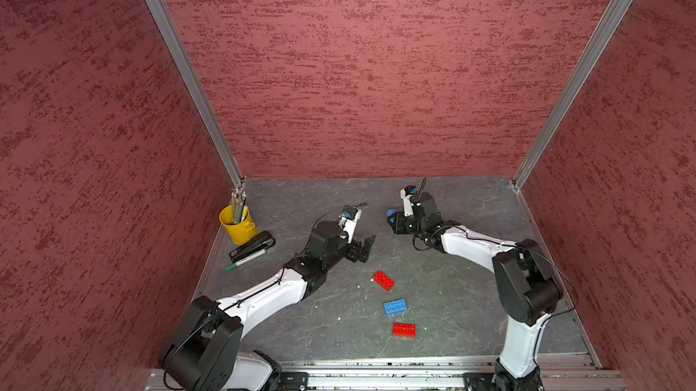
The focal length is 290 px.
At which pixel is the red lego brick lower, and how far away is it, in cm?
(399, 329), 83.8 cm
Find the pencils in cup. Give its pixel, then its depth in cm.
(239, 203), 94.4 cm
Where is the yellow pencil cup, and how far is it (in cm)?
(240, 233), 97.8 cm
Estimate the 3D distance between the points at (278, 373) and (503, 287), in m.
0.53
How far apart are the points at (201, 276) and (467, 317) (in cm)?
88.4
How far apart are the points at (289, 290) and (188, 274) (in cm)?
56.0
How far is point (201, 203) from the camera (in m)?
1.00
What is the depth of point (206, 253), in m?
1.04
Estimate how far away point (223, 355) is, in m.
0.42
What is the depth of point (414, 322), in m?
0.87
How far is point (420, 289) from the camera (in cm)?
93.1
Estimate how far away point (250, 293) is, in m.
0.51
